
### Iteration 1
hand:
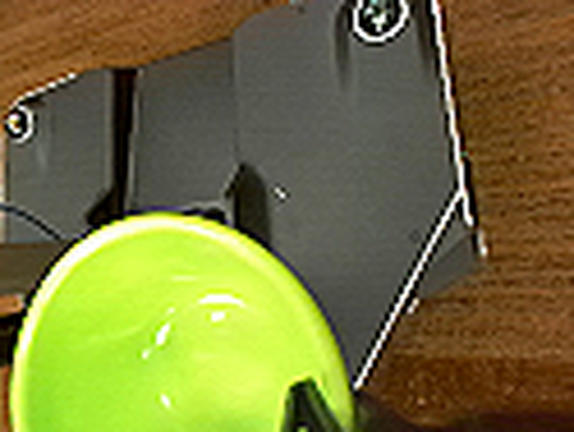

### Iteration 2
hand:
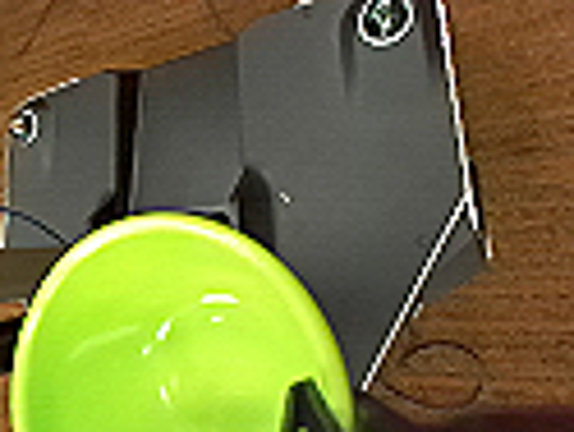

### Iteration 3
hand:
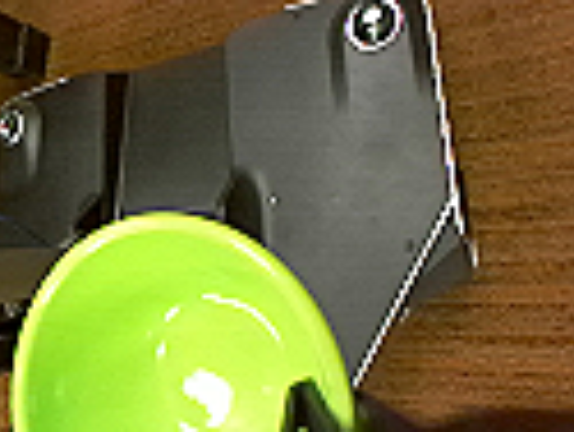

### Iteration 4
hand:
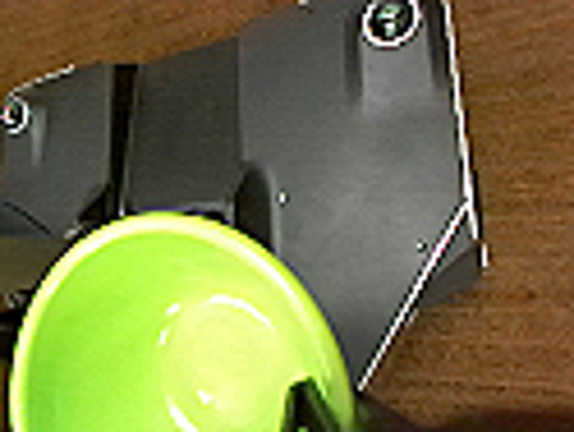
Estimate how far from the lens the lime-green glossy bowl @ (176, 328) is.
16.8 cm.
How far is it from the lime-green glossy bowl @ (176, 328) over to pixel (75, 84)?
53.6 cm.
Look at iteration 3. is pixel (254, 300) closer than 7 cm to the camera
No.
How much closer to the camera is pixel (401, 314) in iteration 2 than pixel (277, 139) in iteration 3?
7.1 cm.
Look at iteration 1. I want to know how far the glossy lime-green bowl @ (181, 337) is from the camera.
15.5 cm.
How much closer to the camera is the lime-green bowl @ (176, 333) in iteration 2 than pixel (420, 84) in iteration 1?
25.3 cm.
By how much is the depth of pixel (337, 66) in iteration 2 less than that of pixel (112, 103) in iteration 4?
9.9 cm.
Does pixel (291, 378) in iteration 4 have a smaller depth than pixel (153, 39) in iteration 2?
Yes.
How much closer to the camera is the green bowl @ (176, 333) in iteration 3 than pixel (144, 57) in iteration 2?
65.1 cm.
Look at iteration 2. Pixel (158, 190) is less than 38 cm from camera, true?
No.
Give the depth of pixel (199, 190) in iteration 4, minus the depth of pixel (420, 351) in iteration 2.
-13.4 cm.
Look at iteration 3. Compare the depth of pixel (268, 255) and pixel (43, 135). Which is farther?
Pixel (43, 135).
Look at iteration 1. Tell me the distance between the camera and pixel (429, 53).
41.6 cm.
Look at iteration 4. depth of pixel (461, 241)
39.3 cm.
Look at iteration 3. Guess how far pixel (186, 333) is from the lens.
16.5 cm.
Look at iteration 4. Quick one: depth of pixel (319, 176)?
43.4 cm.
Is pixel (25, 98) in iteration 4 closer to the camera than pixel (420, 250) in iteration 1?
No.
